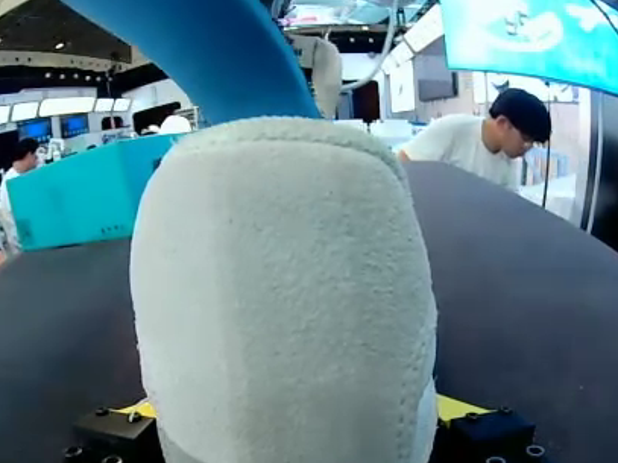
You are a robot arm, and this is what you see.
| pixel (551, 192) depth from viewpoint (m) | 1.6 |
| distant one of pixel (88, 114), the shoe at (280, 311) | pixel (88, 114) |
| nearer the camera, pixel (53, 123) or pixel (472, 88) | pixel (472, 88) |
